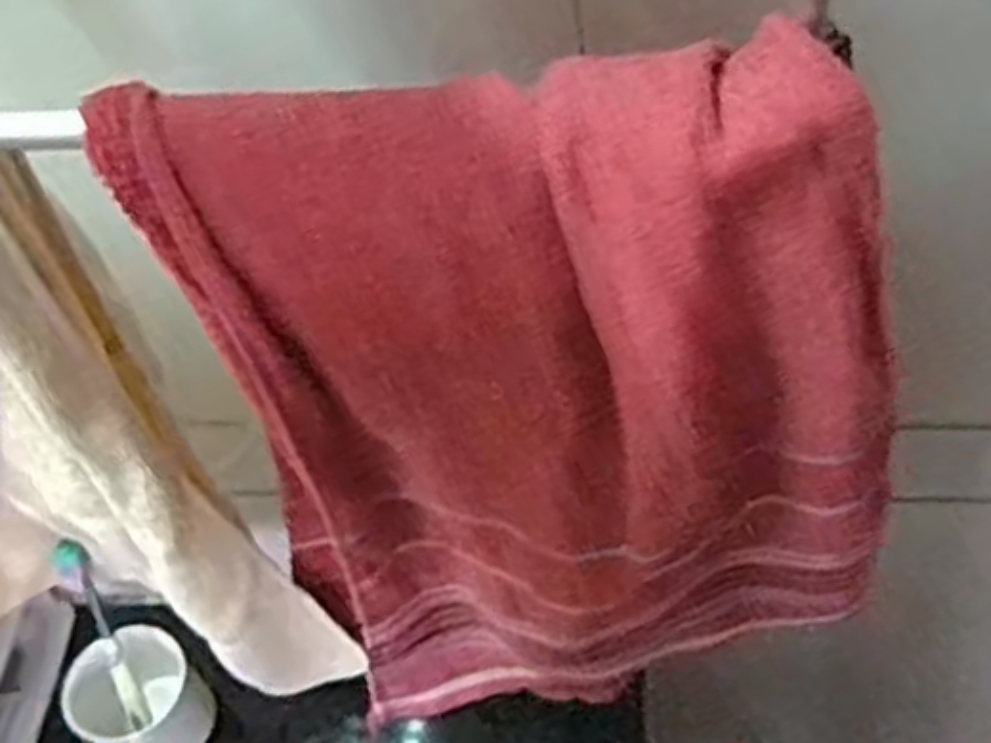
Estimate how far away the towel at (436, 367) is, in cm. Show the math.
Edges: (86, 153), (878, 153)
True size ≈ 30.1 cm
Apparent size = 878 − 86 = 792 px
Focal length ≈ 1180 px
Distance = focal length × true size / apparent size = 1180 × 30.1 / 792 = 44.8 cm
